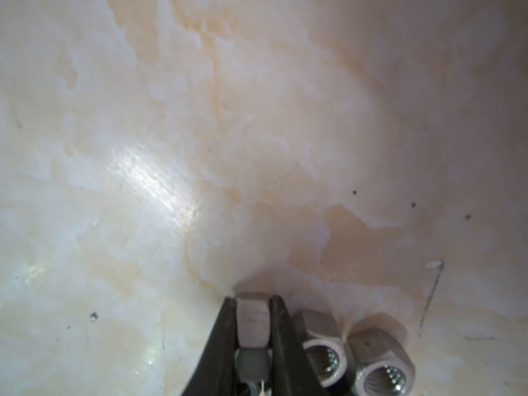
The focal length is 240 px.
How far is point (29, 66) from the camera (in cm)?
8.1
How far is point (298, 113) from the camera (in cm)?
8.3
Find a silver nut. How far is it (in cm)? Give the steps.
Location: (383, 364)
Edges: (354, 361), (411, 361)
Apparent span = 411 - 354 = 57 px
Actual span ~ 2.2 cm
Distance = focal length * actual span / apparent span = 240 * 2.2 / 57 = 9.3 cm
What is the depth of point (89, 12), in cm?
7.7
